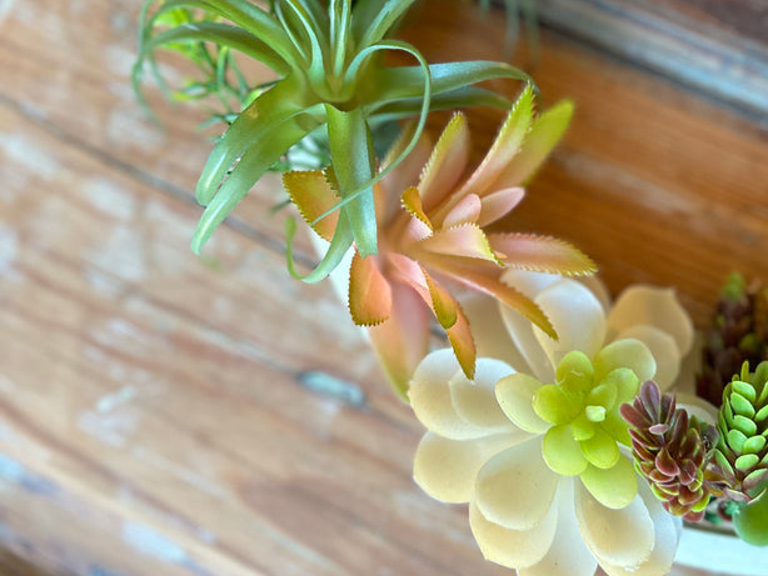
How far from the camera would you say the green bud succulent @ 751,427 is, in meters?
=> The camera sees the green bud succulent @ 751,427 at a depth of 0.380 m.
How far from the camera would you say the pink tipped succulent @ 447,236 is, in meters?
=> The camera sees the pink tipped succulent @ 447,236 at a depth of 0.399 m.
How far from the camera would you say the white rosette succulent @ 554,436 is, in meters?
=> The camera sees the white rosette succulent @ 554,436 at a depth of 0.388 m.
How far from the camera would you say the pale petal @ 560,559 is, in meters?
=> The camera sees the pale petal @ 560,559 at a depth of 0.397 m.
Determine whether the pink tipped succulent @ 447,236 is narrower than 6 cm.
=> No.
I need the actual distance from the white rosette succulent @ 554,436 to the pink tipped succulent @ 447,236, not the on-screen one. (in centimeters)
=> Going straight from the white rosette succulent @ 554,436 to the pink tipped succulent @ 447,236 covers 6.6 cm.
